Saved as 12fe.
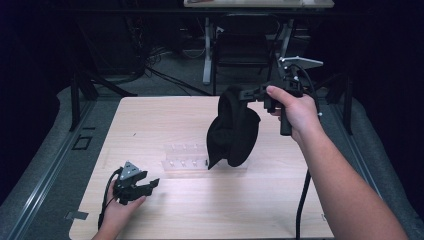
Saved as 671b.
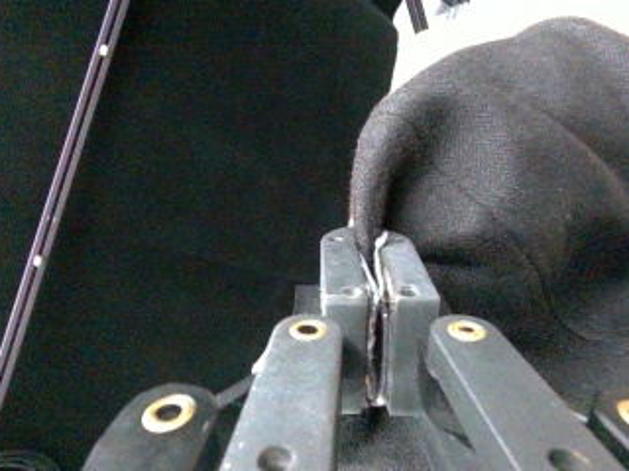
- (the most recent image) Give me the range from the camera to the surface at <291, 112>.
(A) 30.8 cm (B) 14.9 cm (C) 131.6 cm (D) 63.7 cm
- C
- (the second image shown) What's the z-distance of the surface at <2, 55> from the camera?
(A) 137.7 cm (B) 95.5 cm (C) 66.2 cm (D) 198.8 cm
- B
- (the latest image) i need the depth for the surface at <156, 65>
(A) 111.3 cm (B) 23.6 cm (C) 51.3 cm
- A
